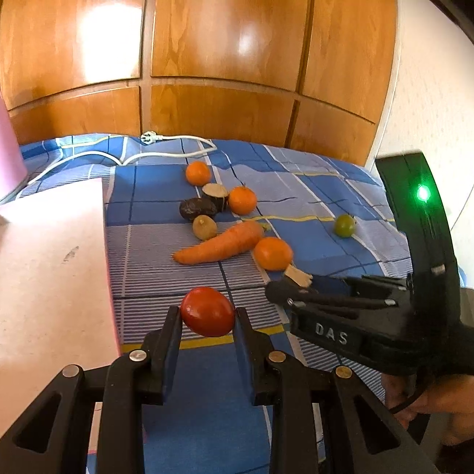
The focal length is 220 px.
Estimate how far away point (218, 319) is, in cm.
10.5
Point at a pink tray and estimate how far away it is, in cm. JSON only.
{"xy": [25, 284], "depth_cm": 16.7}
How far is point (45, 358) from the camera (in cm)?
12.4
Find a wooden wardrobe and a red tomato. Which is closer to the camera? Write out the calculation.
Wooden wardrobe: at (208, 72), depth ≈ 37.5 cm
Red tomato: at (208, 311), depth ≈ 10.5 cm
Compare the depths: 10.5 < 37.5
Answer: red tomato
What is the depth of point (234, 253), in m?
0.22
